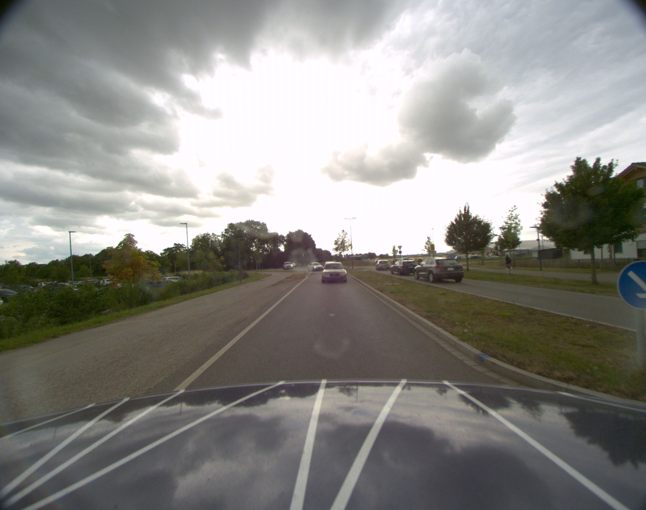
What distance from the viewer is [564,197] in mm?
13075

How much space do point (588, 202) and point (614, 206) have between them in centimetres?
158

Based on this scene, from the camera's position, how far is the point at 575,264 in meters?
23.6

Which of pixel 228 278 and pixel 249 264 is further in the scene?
pixel 249 264

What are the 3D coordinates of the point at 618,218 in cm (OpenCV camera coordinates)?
(1422, -173, 1133)

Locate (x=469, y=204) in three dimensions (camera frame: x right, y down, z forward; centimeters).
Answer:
(1542, -533, 2494)

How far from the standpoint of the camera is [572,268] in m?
23.2

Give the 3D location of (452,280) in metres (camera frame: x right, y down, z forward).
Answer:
(7.54, 1.47, 13.64)

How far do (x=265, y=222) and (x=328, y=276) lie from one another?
67761 millimetres

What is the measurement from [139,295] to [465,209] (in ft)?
93.9

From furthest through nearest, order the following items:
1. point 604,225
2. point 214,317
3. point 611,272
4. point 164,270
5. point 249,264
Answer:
point 249,264
point 164,270
point 611,272
point 604,225
point 214,317

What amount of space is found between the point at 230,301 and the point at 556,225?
1787 centimetres

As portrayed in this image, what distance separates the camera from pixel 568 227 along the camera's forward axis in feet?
41.2

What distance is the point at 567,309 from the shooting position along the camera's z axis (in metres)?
6.92

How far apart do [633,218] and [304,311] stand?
16309mm

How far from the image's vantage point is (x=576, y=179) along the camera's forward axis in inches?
496

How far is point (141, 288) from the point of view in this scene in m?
14.1

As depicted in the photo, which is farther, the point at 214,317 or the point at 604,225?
the point at 604,225

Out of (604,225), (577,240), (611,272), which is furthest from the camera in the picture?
(611,272)

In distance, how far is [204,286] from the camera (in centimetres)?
2112

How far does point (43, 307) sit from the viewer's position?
998 cm

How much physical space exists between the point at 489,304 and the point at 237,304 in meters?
9.88

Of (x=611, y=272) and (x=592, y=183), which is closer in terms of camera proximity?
(x=592, y=183)
